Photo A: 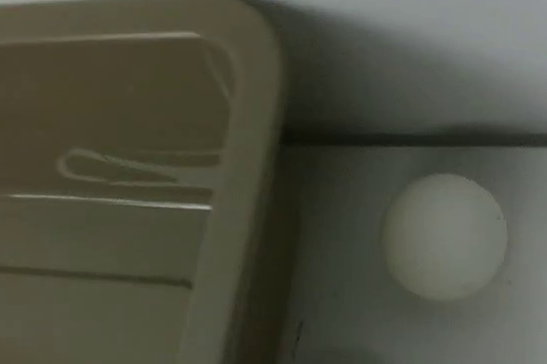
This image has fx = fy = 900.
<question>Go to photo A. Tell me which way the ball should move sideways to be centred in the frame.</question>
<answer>left</answer>
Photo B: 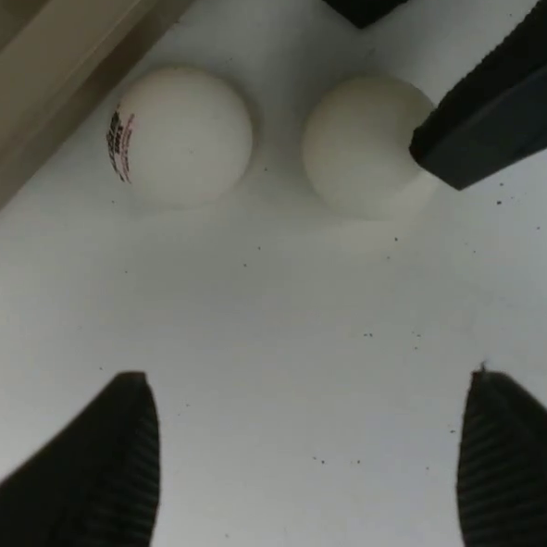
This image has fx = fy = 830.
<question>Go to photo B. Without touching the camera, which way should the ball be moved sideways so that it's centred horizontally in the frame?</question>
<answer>right</answer>
